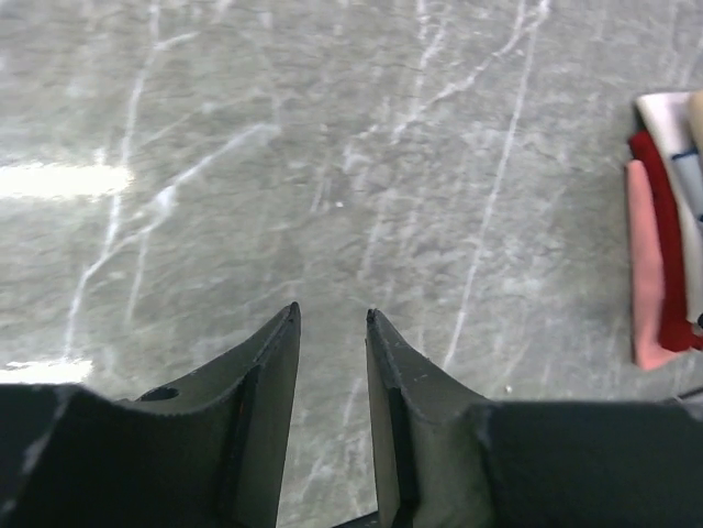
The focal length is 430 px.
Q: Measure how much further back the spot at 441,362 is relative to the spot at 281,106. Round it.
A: 7 cm
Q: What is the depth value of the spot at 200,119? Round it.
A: 28 cm
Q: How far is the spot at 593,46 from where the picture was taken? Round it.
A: 43 cm
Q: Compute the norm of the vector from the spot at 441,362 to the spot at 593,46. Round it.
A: 35 cm
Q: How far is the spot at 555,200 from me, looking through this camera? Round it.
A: 42 cm
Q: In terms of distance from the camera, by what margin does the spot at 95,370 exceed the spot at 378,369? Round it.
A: 17 cm
